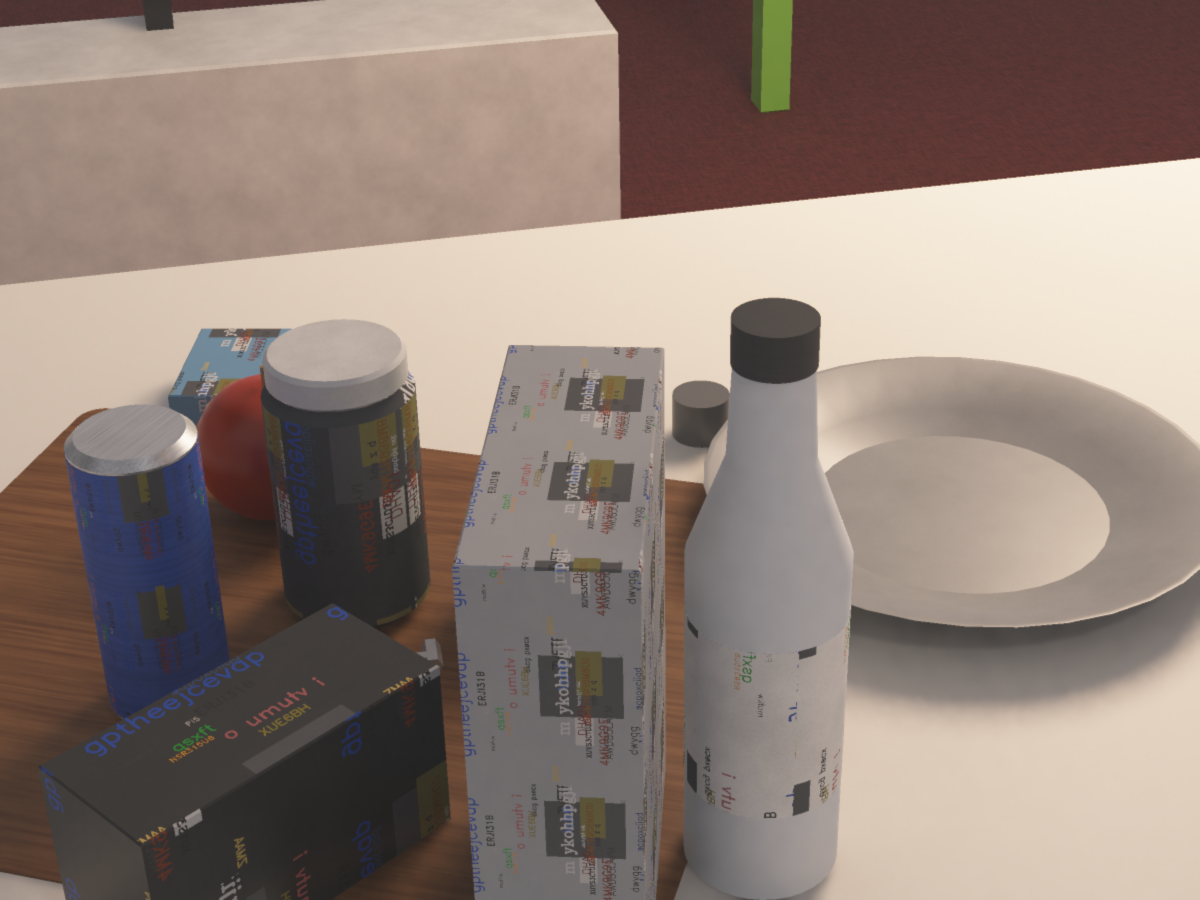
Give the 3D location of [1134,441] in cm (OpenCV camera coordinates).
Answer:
(27.3, -0.4, 100.1)

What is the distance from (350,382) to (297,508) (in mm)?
69

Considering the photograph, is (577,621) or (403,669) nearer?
(577,621)

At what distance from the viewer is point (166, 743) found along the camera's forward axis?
0.708 meters

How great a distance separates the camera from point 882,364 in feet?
3.489

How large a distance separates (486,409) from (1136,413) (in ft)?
1.134

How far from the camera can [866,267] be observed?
4.019 ft

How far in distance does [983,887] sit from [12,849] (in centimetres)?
37.9

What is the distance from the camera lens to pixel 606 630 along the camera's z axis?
0.597 m

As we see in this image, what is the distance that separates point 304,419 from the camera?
0.838m

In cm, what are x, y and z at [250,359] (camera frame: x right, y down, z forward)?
(-19.1, -5.0, 107.3)

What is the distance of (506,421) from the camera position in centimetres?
66.5

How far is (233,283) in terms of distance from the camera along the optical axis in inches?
48.13

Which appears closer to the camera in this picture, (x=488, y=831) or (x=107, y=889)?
(x=488, y=831)

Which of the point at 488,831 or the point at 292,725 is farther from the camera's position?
the point at 292,725

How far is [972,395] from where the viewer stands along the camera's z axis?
1.049 metres

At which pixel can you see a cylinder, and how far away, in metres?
(699,412), 1.026 metres

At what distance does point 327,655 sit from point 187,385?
0.338 metres

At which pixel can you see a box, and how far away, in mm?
[566, 627], 598 mm
